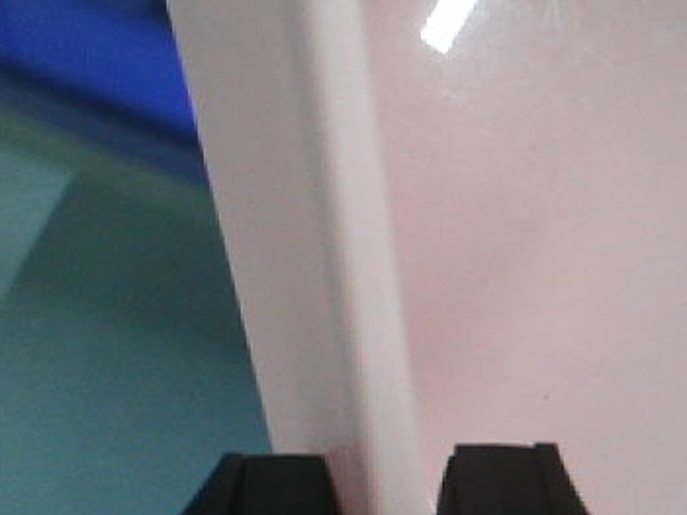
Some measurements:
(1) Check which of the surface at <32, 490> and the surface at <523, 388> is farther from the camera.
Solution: surface at <32, 490>
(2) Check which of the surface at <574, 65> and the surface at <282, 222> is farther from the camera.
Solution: surface at <574, 65>
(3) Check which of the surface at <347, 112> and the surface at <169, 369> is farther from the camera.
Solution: surface at <169, 369>
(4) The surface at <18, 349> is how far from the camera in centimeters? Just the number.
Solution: 111.7
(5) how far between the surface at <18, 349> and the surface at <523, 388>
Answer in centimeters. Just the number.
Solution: 100.7
